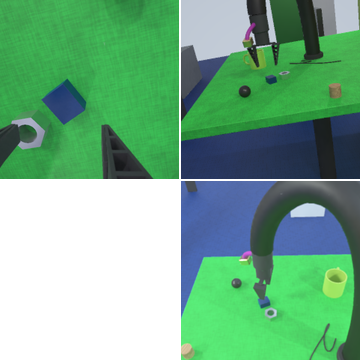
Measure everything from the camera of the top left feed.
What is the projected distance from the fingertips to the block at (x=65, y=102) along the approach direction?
around 0.040 metres
